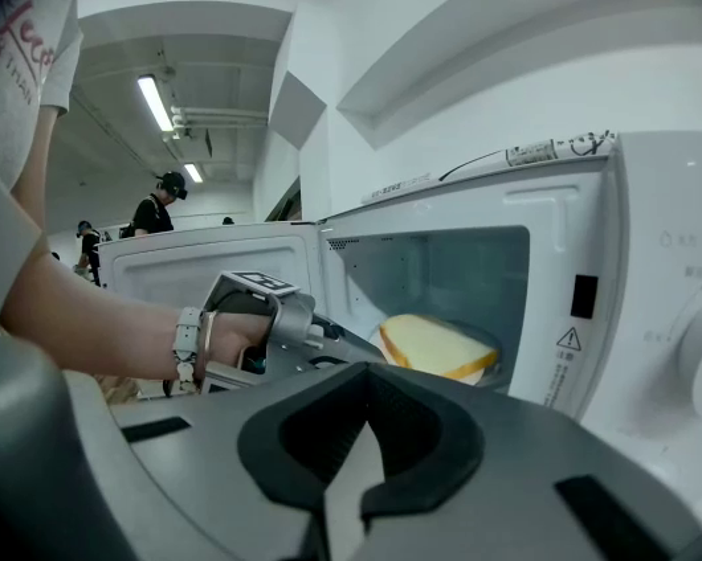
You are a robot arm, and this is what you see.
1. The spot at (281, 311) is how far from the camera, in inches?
6.1 in.
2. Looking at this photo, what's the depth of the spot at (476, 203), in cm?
10.6 cm.
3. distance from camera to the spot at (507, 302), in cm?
30.6 cm.
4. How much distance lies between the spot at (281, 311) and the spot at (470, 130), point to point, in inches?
21.8 in.
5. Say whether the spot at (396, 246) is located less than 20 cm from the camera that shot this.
No.
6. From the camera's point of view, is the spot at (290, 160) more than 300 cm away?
No.
